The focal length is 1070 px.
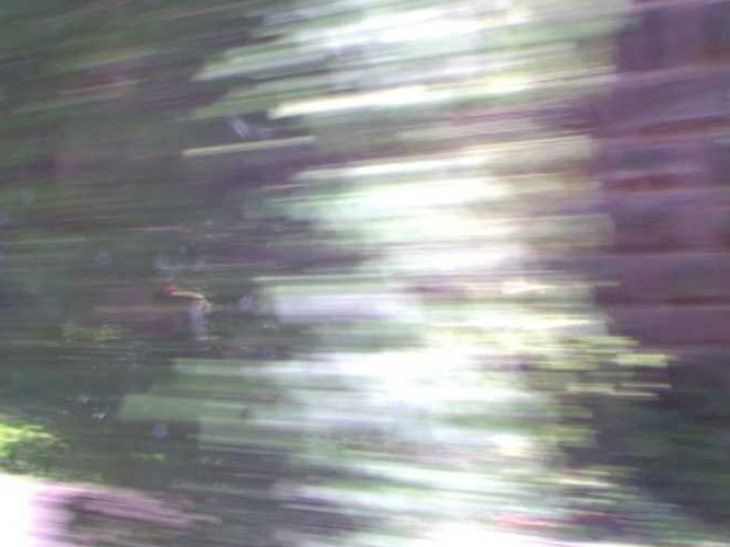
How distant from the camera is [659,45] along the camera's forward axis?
25.6 ft

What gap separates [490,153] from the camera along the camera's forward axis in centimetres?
230

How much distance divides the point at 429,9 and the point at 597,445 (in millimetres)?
4905

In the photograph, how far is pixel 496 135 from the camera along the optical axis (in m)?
2.42

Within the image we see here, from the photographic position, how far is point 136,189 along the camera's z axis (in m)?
2.17

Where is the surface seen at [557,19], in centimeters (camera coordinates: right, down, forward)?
(40, -50, 224)

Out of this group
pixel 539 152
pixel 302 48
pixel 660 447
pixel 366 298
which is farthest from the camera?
pixel 660 447

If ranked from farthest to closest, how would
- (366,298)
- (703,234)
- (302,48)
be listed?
(703,234)
(302,48)
(366,298)

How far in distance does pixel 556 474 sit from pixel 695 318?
190 centimetres

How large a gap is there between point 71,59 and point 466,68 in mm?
768

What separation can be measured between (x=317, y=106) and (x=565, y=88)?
66cm

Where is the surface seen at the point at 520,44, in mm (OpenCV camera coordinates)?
(339, -476, 2346)

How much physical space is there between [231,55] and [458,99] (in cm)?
46

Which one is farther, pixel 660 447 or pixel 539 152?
pixel 660 447

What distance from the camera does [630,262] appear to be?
7960mm

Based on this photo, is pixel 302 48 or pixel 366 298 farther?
pixel 302 48

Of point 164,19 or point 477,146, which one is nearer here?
point 477,146

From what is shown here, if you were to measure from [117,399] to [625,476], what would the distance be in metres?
4.94

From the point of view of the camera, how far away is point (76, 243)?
87.3 inches

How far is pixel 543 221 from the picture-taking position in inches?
87.2

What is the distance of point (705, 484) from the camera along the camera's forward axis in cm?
635

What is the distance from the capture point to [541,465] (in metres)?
6.51

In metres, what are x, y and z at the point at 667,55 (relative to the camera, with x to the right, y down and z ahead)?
(2.16, -1.50, 7.77)
